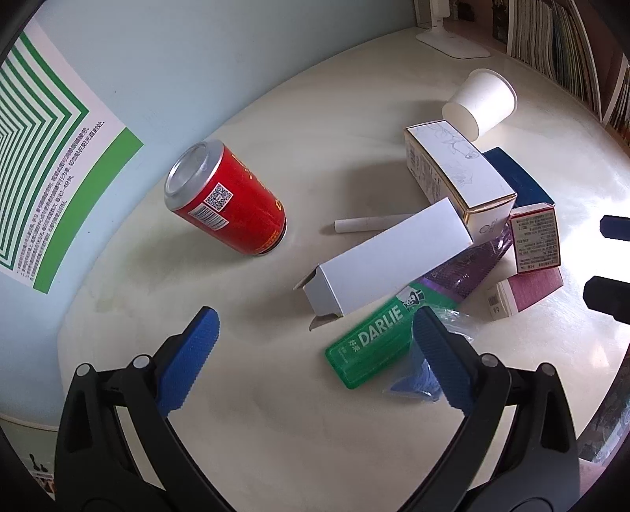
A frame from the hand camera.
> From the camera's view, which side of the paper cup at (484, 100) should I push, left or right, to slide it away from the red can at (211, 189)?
Left
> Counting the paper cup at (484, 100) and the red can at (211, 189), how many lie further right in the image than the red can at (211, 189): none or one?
One
